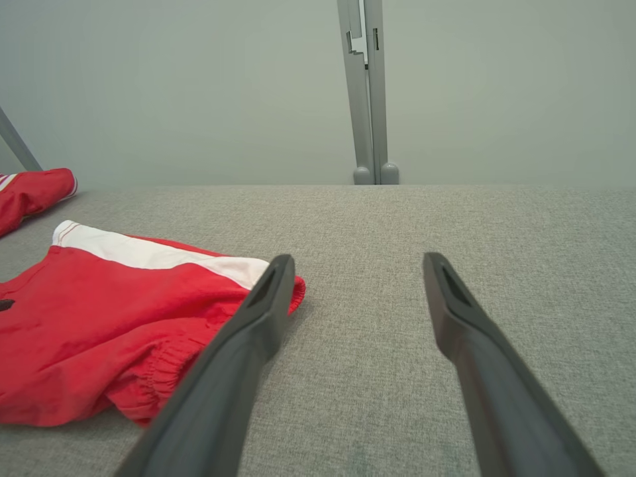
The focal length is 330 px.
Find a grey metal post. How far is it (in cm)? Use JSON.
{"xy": [360, 99], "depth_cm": 61.5}
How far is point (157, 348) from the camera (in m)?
0.18
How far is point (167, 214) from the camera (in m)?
0.38
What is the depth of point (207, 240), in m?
0.32
